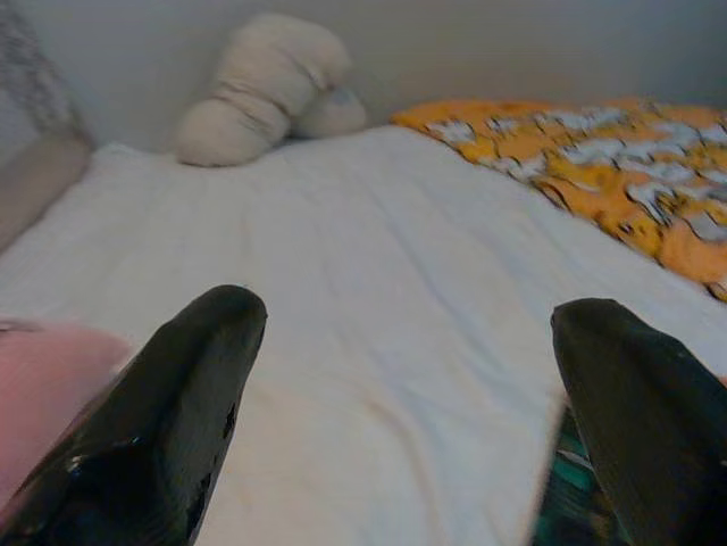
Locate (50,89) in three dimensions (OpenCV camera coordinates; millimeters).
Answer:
(-657, -385, 956)

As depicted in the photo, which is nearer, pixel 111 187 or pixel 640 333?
pixel 640 333

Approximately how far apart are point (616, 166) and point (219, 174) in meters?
0.715

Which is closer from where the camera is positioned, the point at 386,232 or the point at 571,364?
the point at 571,364

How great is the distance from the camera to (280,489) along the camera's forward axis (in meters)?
0.298

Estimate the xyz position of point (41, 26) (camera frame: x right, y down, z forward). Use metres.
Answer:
(-0.667, -0.509, 0.945)

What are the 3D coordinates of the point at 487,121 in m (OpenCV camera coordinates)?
(0.293, -0.373, 1.125)

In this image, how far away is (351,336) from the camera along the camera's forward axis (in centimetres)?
43.9

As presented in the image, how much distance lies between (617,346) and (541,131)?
1087 mm

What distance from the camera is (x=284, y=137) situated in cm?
105.4

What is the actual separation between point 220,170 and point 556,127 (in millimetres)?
756

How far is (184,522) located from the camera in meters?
0.067

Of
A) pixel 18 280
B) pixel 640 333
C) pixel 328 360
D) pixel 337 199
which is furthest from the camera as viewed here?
pixel 337 199

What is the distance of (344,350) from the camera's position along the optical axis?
42.0cm

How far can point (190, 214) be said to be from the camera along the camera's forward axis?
2.359 ft

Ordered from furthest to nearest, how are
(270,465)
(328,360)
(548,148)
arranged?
(548,148) → (328,360) → (270,465)

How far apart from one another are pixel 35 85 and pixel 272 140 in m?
0.463

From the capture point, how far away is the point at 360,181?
815 mm

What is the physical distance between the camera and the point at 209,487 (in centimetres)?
7.8

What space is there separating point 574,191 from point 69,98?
1.059 m

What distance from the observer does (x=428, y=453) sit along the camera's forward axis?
1.050 ft

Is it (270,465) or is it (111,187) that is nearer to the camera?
(270,465)

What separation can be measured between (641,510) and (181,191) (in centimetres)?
84.6
